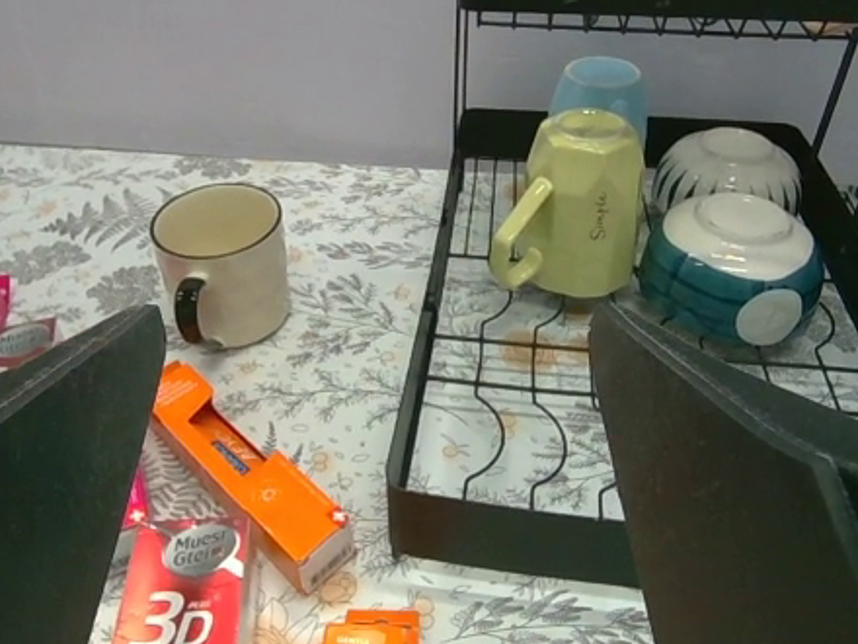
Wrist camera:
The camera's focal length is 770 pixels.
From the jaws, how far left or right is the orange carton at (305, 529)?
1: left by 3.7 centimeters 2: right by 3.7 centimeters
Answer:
1
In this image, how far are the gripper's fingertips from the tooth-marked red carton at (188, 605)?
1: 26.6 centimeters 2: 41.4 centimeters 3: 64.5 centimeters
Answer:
1
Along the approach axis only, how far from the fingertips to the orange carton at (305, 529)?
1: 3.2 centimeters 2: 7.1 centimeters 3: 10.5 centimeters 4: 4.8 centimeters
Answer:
4
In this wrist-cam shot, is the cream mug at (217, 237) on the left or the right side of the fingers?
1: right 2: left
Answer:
2
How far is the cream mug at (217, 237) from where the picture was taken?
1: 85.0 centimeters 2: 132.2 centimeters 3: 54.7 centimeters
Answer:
3
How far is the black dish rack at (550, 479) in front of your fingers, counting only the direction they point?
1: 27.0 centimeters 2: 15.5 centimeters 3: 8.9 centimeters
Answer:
3
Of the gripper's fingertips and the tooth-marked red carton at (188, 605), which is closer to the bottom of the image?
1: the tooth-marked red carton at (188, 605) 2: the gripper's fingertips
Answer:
1
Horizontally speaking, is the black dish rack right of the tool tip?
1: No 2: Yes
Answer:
2
